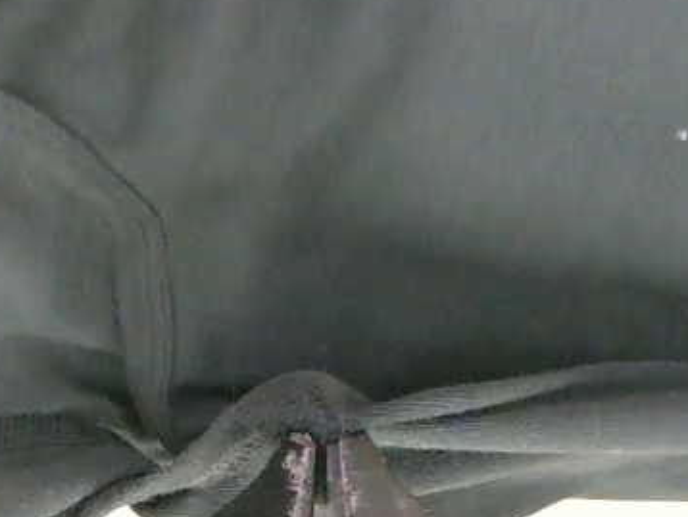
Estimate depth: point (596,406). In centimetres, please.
22.1 centimetres
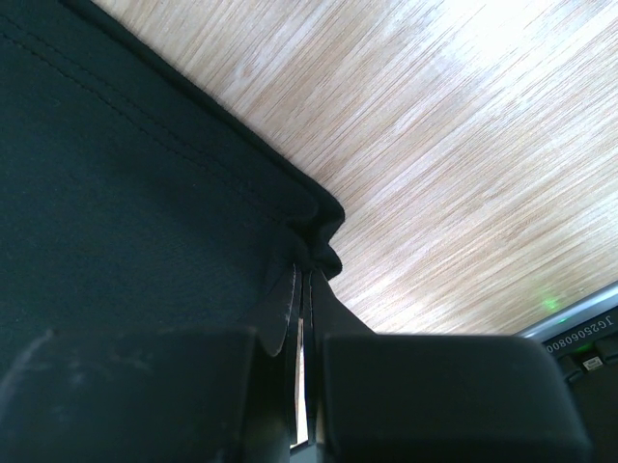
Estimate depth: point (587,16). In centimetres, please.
11.4 centimetres
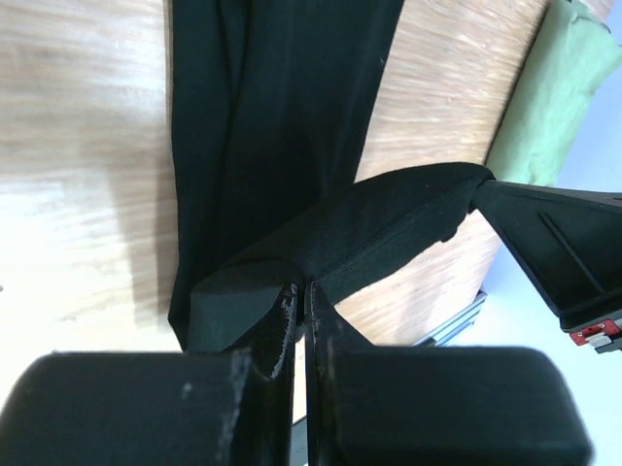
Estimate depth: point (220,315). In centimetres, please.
18.5 centimetres
